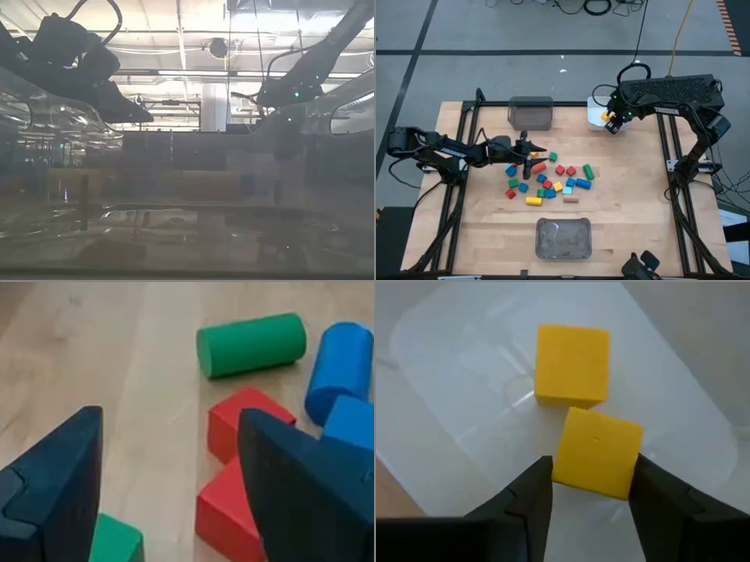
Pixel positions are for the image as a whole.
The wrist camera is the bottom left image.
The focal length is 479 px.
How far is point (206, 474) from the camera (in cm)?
23.9
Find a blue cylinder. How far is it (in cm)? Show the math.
Pixel: (340, 371)
Edges: (313, 368), (370, 381)
Size in pixels = √((370 − 313)² + (381 − 368)²) = 58 px
Real size ≈ 2.9 cm
Depth = focal length × real size / size in pixels = 479 × 2.9 / 58 = 23.9 cm
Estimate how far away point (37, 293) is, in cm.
38.7
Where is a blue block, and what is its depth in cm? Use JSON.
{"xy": [359, 434], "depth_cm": 21.6}
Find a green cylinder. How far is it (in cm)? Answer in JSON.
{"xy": [250, 344], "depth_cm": 28.0}
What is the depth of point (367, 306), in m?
0.345
